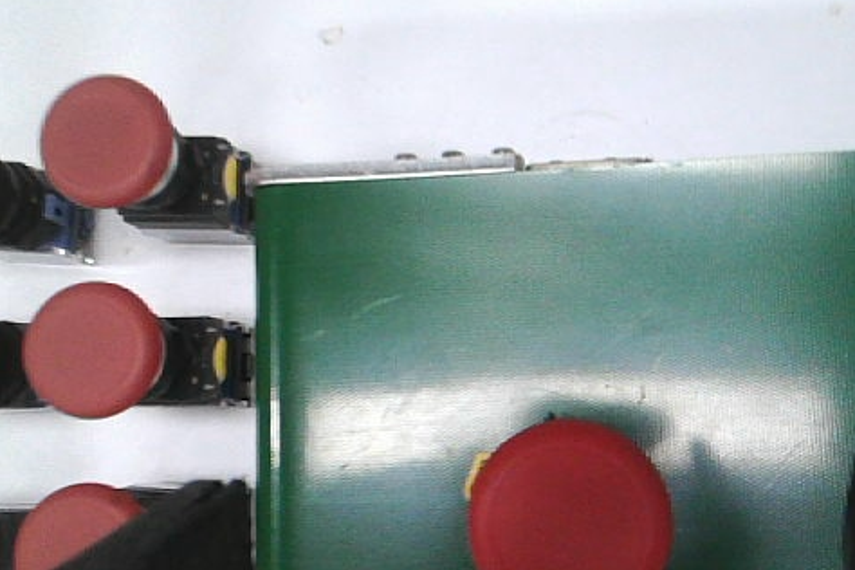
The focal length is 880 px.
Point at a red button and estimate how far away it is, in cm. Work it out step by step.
Location: (570, 509)
Opposite edges: (469, 524), (671, 524)
Apparent size = 671 - 469 = 202 px
Actual size ≈ 3.9 cm
Depth = focal length × actual size / apparent size = 880 × 3.9 / 202 = 17.0 cm
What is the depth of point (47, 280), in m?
0.323
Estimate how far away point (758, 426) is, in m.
0.231
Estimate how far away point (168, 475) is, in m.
0.313
